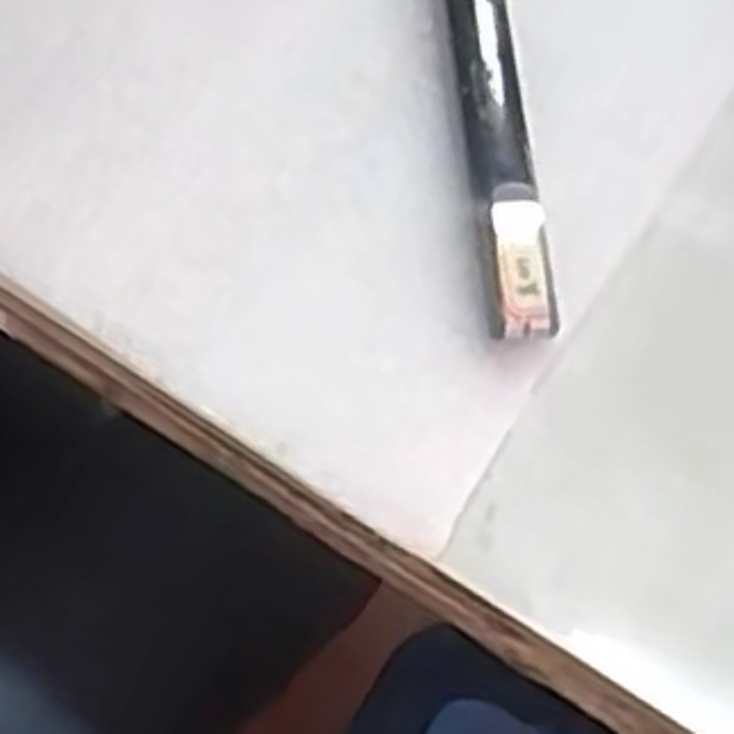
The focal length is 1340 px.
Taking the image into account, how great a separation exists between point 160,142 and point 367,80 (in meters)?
0.05

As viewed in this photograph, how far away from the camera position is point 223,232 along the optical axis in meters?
0.31

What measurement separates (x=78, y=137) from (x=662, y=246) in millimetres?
140

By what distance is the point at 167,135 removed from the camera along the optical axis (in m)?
0.32

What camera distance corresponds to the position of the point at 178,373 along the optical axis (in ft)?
0.95

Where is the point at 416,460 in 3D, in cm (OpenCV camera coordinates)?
(1.0, 1.9, 28.8)

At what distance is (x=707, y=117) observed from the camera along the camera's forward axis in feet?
1.09

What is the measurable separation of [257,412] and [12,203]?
0.266ft

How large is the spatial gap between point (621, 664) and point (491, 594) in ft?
0.09

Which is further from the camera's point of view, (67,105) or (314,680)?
(314,680)

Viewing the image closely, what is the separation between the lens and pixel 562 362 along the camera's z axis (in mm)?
304

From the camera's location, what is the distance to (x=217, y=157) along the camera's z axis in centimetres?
31.9

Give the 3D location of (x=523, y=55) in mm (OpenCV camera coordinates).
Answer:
(38, -76, 328)

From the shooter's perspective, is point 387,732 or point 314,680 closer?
point 387,732

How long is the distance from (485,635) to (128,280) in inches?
4.31

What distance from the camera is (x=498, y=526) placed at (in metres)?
0.29

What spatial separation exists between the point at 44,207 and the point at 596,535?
0.14 metres

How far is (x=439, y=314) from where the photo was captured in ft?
1.00

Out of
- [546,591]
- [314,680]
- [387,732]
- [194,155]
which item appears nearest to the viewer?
[546,591]

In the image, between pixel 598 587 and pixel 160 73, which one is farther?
pixel 160 73

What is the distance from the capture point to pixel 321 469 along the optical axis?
28.3 cm

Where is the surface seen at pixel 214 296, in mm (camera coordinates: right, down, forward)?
(-35, -16, 303)

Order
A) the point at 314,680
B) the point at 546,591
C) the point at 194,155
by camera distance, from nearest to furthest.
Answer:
the point at 546,591, the point at 194,155, the point at 314,680
